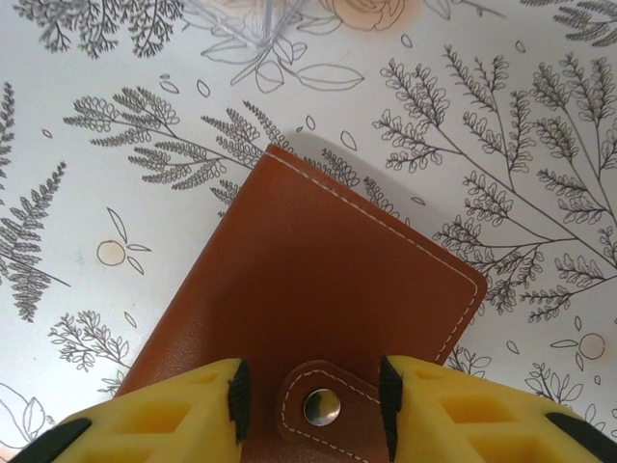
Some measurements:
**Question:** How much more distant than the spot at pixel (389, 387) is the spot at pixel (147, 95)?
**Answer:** around 0.031 m

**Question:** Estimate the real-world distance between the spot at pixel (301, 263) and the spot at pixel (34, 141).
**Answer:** around 0.090 m

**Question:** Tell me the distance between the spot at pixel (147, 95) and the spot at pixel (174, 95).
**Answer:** around 0.008 m

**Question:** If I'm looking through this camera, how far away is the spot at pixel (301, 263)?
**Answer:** around 0.100 m

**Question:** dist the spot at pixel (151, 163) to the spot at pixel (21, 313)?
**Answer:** around 0.061 m

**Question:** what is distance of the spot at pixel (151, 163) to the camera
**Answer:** around 0.115 m

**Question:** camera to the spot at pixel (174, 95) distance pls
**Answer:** around 0.115 m

